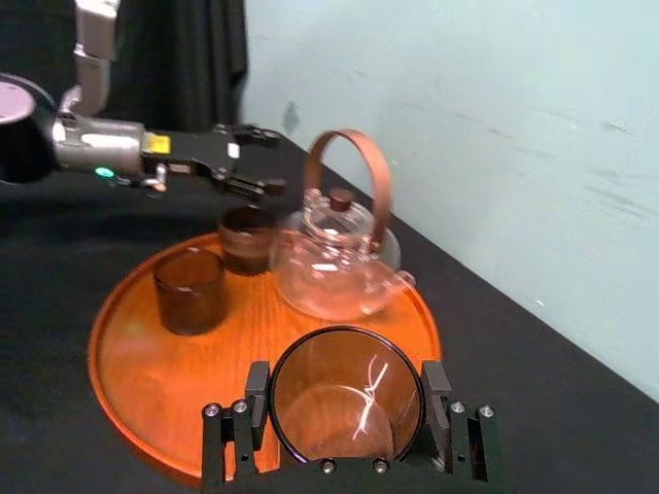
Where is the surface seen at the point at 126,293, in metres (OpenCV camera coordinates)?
(-0.216, 0.043, 0.422)

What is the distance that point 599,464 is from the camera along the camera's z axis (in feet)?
1.064

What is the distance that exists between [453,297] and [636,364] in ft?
0.624

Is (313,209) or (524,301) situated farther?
(524,301)

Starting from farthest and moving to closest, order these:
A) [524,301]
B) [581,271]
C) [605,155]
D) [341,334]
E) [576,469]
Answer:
[524,301] → [581,271] → [605,155] → [576,469] → [341,334]

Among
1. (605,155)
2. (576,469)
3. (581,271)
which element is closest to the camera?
(576,469)

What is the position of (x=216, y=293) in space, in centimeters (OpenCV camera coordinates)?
(-10.8, 3.8, 38.0)

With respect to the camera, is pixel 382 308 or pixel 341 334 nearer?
pixel 341 334

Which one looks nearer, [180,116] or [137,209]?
[137,209]

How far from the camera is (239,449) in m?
0.144

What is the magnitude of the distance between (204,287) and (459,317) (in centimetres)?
28.0

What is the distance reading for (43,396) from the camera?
1.055 feet

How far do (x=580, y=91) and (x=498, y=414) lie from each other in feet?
1.051

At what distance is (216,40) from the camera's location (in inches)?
38.42

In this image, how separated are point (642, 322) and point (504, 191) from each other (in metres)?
0.196

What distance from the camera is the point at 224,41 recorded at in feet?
3.235

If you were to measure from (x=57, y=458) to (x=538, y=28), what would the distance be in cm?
57.3

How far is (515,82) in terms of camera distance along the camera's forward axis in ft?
1.475

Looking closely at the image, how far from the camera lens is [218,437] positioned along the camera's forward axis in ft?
0.476

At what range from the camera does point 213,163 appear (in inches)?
16.93

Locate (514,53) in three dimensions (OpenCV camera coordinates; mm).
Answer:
(201, -221, 443)

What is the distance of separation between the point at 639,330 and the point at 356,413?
1.142 ft

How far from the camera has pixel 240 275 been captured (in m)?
0.475
